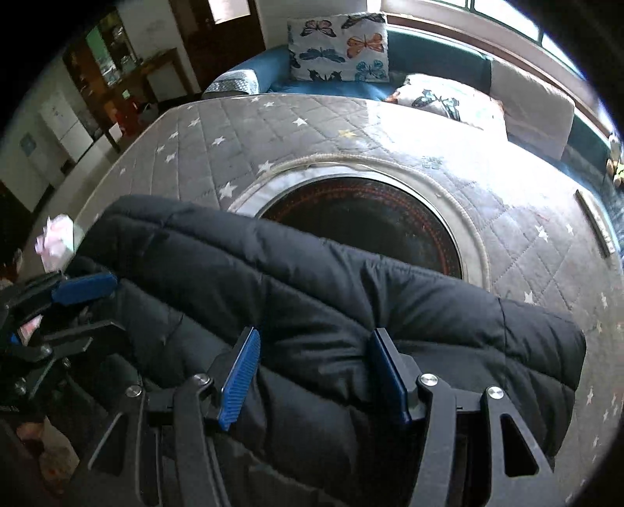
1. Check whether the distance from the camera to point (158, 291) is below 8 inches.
yes
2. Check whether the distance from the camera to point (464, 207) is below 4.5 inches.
no
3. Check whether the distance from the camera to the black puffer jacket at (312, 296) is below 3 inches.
no
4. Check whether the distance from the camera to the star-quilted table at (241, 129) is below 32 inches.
yes
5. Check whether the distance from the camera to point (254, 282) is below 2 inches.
no
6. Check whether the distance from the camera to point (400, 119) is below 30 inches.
yes
